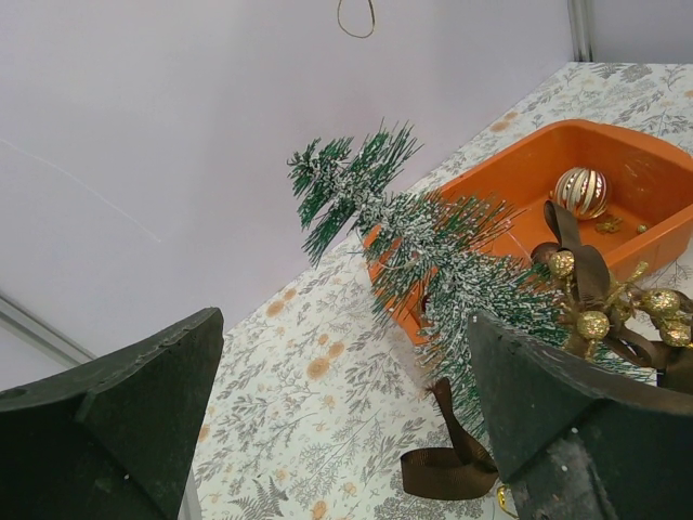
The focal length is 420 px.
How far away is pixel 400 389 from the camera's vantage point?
57.1cm

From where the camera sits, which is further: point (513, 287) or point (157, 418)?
point (513, 287)

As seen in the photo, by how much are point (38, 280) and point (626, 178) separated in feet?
2.860

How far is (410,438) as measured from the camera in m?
0.515

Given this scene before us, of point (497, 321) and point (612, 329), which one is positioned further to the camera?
point (612, 329)

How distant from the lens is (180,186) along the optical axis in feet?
2.260

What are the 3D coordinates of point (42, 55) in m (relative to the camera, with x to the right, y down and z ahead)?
(-0.397, -0.271, 0.543)

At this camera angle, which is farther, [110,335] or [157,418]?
[110,335]

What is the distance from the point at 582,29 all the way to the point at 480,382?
3.479 ft

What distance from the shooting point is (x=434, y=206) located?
0.650 ft

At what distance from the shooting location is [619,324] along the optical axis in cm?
20.9

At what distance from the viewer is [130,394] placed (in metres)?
0.087

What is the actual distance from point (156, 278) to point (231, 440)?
0.304 m

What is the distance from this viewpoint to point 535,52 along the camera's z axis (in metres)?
0.908

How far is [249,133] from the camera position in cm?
70.4

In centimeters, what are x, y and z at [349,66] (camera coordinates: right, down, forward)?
(0.2, -34.5, 73.5)

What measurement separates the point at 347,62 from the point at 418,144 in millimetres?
229

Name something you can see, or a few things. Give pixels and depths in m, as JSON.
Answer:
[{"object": "striped gold bauble", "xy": [582, 192], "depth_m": 0.574}]
